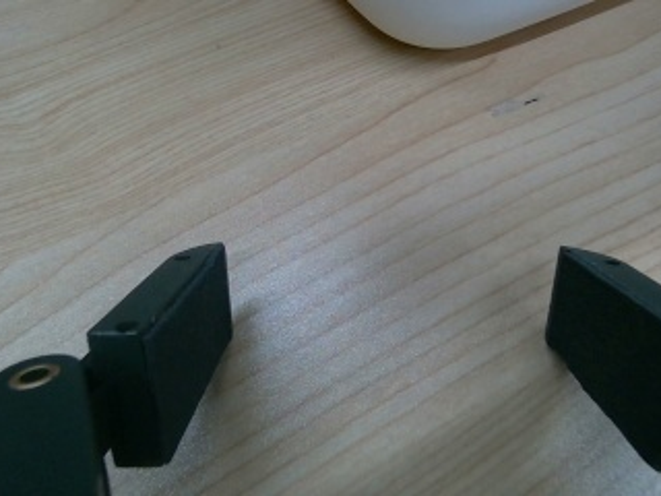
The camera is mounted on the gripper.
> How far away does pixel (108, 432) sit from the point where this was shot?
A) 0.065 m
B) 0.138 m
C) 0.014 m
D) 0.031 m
A
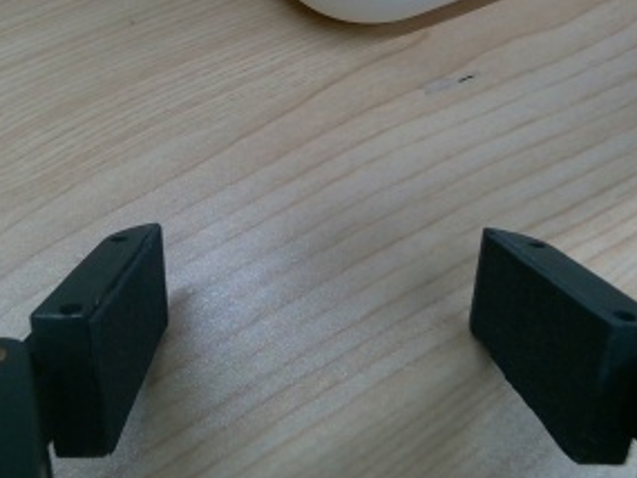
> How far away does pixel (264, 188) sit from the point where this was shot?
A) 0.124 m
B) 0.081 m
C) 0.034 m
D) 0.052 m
A
